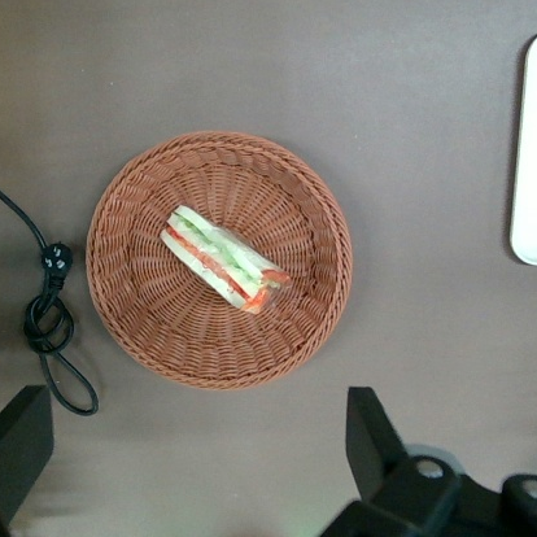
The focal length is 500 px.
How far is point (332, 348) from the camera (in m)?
0.625
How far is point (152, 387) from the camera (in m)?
0.642
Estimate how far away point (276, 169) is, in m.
0.542
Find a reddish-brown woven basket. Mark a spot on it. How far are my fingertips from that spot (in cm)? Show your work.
Where the fingertips would meet: at (203, 393), depth ≈ 16.3 cm
Reddish-brown woven basket: at (241, 180), depth ≈ 57.3 cm
Ahead = object depth − fingertip depth = 57.3 − 16.3 = 41.0 cm
Right of the fingertips ≈ 1.3 cm
Down from the fingertips ≈ -11.1 cm
Total distance = √(ahead² + right² + down²) = √(41.0² + 1.3² + (-11.1)²) = 42.5 cm
